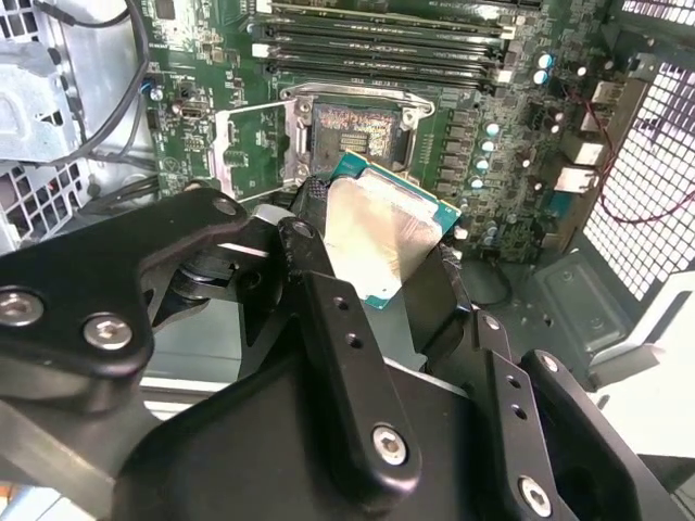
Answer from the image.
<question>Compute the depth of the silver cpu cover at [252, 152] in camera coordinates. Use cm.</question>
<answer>Looks like 30.8 centimeters.</answer>
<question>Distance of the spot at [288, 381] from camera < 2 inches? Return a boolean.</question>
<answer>False</answer>
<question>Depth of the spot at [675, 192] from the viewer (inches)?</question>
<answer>The spot at [675, 192] sits about 8.6 inches away.</answer>
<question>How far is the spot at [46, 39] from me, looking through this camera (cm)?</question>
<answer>About 27.6 centimeters.</answer>
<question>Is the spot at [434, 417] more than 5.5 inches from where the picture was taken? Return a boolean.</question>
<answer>False</answer>
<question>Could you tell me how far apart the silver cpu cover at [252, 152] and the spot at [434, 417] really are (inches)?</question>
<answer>It's about 10.4 inches.</answer>
